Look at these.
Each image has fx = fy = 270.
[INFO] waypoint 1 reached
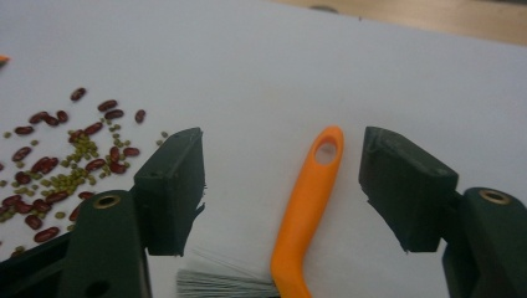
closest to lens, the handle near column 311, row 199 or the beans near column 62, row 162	handle
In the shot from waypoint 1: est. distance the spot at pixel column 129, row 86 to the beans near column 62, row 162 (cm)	9
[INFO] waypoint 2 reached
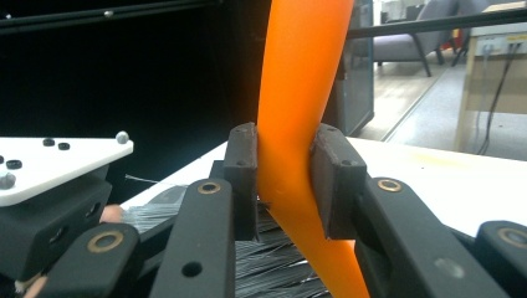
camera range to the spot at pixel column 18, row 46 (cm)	77
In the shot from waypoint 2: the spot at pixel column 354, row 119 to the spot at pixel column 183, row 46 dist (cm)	120
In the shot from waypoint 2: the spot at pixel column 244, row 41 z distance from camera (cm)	139
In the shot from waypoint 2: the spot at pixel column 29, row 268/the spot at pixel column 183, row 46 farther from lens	spot at pixel column 183, row 46
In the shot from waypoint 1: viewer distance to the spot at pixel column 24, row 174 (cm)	22
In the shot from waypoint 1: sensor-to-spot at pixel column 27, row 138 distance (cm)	24
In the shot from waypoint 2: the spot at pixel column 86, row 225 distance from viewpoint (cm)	13
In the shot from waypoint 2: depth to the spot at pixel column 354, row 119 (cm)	185
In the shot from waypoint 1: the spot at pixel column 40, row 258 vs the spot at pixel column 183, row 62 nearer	spot at pixel column 40, row 258
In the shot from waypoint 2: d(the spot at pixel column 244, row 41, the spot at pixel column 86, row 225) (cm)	139
